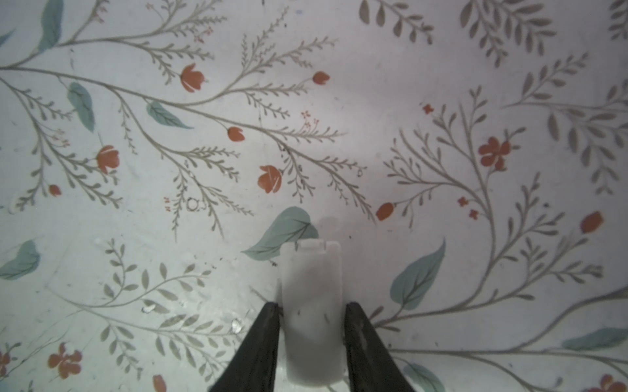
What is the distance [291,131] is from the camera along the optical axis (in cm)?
9.8

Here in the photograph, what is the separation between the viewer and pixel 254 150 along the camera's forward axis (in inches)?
3.91

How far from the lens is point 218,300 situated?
101 mm

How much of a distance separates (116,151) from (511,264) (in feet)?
0.603

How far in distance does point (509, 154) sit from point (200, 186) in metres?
0.136

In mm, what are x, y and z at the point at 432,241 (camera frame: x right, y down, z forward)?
(53, 21, 95)

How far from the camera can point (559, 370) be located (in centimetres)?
9.3

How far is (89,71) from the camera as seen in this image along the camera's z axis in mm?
103

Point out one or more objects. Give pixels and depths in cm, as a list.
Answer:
- small white battery cover (311, 271): 9.5 cm

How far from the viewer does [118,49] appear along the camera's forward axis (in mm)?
102

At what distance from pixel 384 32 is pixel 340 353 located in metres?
0.132

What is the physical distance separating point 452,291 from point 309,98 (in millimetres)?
101

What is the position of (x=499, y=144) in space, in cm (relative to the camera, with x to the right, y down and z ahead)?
(8.0, -1.8, 9.3)

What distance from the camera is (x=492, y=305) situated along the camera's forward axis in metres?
0.094

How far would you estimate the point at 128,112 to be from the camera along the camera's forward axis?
10.2 centimetres
